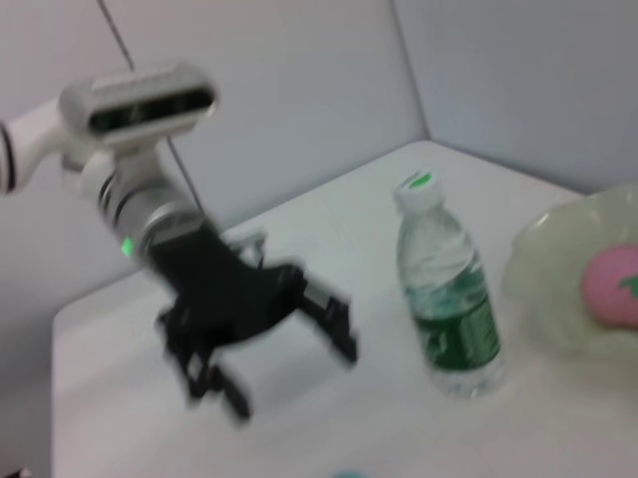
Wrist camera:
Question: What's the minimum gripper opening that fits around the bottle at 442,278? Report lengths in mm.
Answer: approx. 56 mm

